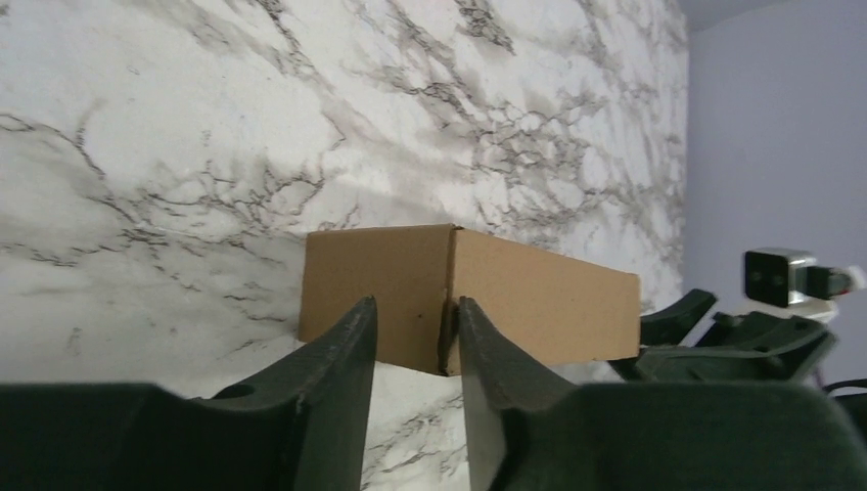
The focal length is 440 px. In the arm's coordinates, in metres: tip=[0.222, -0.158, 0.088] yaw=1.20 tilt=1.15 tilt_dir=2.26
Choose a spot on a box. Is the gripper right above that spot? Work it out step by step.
Box: pixel (510, 297)
Where the gripper would land: (289, 298)
Error right in the picture ~ 0.041 m
Error up in the picture ~ 0.001 m
Picture right, in the arm's axes = (cos(yaw), sin(yaw)) = (cos(1.20), sin(1.20)) = (0.362, 0.932)
Picture up, in the arm's axes = (-sin(yaw), cos(yaw)) = (-0.932, 0.362)
Move = error right * picture right + error up * picture up = 0.041 * (0.362, 0.932) + 0.001 * (-0.932, 0.362) = (0.014, 0.039) m
New position = tip + move = (0.222, -0.158) + (0.014, 0.039) = (0.236, -0.119) m
Distance to move = sqrt(0.014**2 + 0.039**2) = 0.041 m
Lined up (within 0.02 m)? 0.041 >= 0.02, so no
